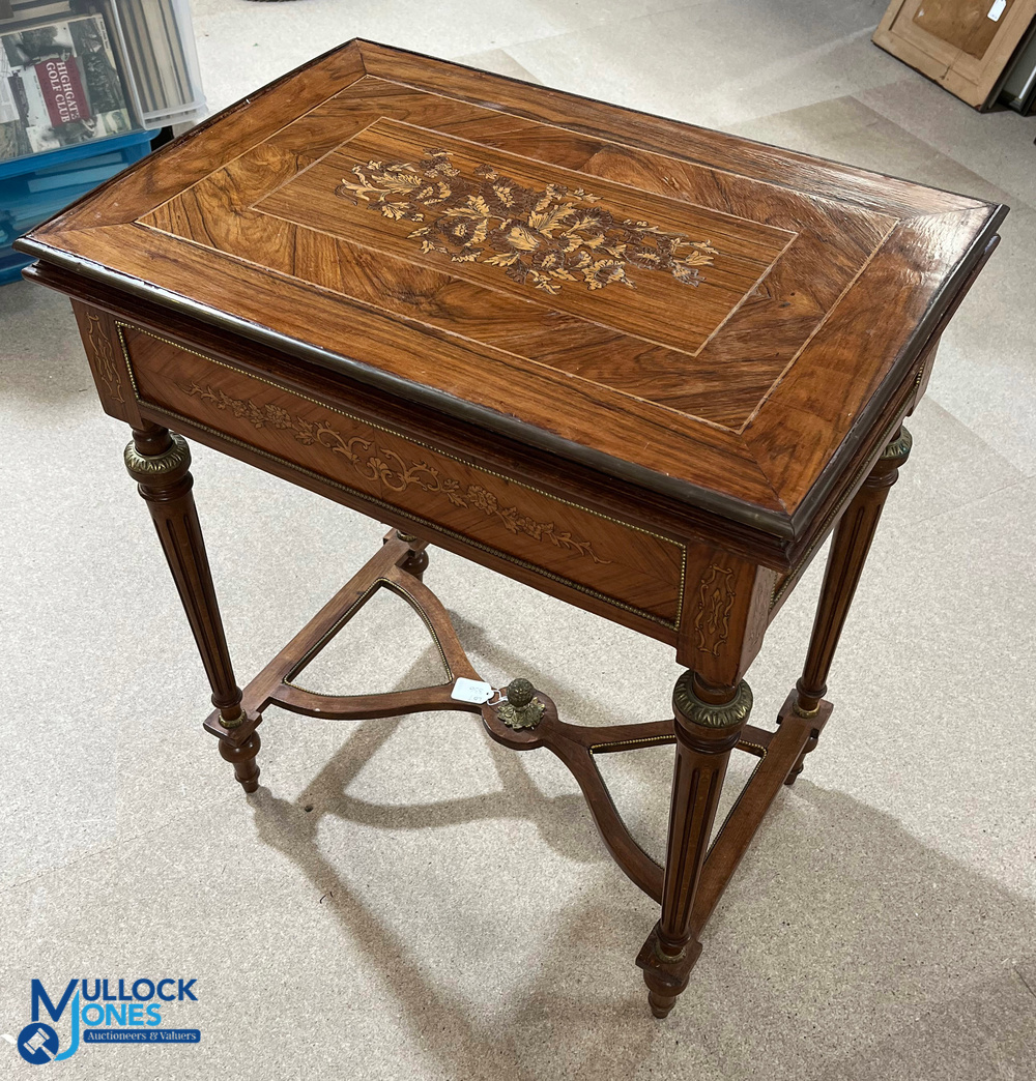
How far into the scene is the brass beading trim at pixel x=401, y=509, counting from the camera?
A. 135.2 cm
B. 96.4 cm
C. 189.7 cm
A

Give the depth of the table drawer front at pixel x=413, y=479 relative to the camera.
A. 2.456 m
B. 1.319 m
B

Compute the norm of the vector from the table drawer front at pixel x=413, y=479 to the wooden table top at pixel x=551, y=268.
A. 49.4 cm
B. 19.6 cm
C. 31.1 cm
B

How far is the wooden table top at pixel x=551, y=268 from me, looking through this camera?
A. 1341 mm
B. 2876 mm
A

